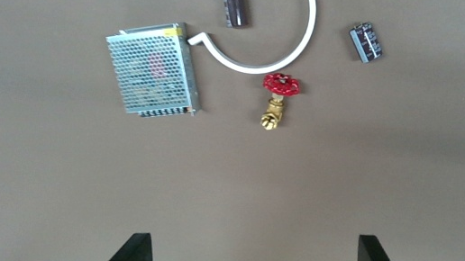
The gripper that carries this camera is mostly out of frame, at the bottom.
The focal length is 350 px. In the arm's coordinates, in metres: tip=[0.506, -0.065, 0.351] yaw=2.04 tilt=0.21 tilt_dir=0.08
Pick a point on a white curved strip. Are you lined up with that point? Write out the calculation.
White curved strip: at (299, 48)
Spot straight below the gripper: (289, 94)
Offset right in the picture ≈ 0.015 m
Offset up in the picture ≈ 0.069 m
Picture right, in the arm's axes = (cos(yaw), sin(yaw)) = (cos(2.04), sin(2.04)) = (-0.452, 0.892)
Picture up, in the arm's axes = (-sin(yaw), cos(yaw)) = (-0.892, -0.452)
Move = offset right × picture right + offset up × picture up = 0.015 × (-0.452, 0.892) + 0.069 × (-0.892, -0.452) = (-0.068, -0.018) m
New position = tip + move = (0.506, -0.065) + (-0.068, -0.018) = (0.438, -0.083) m
Length of the move = √((-0.068)² + (-0.018)²) = 0.070 m
Lined up (within 0.02 m)? 0.070 ≥ 0.02, so no
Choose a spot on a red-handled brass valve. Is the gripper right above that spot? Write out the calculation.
Red-handled brass valve: at (278, 94)
Spot straight below the gripper: (289, 94)
Offset right in the picture ≈ -0.014 m
Offset up in the picture ≈ 0.006 m
Picture right, in the arm's axes = (cos(yaw), sin(yaw)) = (cos(2.04), sin(2.04)) = (-0.452, 0.892)
Picture up, in the arm's axes = (-sin(yaw), cos(yaw)) = (-0.892, -0.452)
Move = offset right × picture right + offset up × picture up = -0.014 × (-0.452, 0.892) + 0.006 × (-0.892, -0.452) = (0.001, -0.015) m
New position = tip + move = (0.506, -0.065) + (0.001, -0.015) = (0.507, -0.080) m
Length of the move = √(0.001² + (-0.015)²) = 0.015 m
Lined up (within 0.02 m)? 0.015 < 0.02, so yes
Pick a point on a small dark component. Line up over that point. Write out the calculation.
Small dark component: at (366, 42)
Spot straight below the gripper: (289, 94)
Offset right in the picture ≈ 0.101 m
Offset up in the picture ≈ 0.075 m
Picture right, in the arm's axes = (cos(yaw), sin(yaw)) = (cos(2.04), sin(2.04)) = (-0.452, 0.892)
Picture up, in the arm's axes = (-sin(yaw), cos(yaw)) = (-0.892, -0.452)
Move = offset right × picture right + offset up × picture up = 0.101 × (-0.452, 0.892) + 0.075 × (-0.892, -0.452) = (-0.113, 0.056) m
New position = tip + move = (0.506, -0.065) + (-0.113, 0.056) = (0.393, -0.009) m
Length of the move = √((-0.113)² + 0.056²) = 0.126 m
Lined up already (within 0.02 m)? 0.126 ≥ 0.02, so no
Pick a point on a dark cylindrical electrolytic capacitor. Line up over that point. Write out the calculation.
Dark cylindrical electrolytic capacitor: at (235, 2)
Spot straight below the gripper: (289, 94)
Offset right in the picture ≈ -0.069 m
Offset up in the picture ≈ 0.129 m
Picture right, in the arm's axes = (cos(yaw), sin(yaw)) = (cos(2.04), sin(2.04)) = (-0.452, 0.892)
Picture up, in the arm's axes = (-sin(yaw), cos(yaw)) = (-0.892, -0.452)
Move = offset right × picture right + offset up × picture up = -0.069 × (-0.452, 0.892) + 0.129 × (-0.892, -0.452) = (-0.084, -0.120) m
New position = tip + move = (0.506, -0.065) + (-0.084, -0.120) = (0.422, -0.185) m
Length of the move = √((-0.084)² + (-0.120)²) = 0.146 m
Lined up already (within 0.02 m)? 0.146 ≥ 0.02, so no
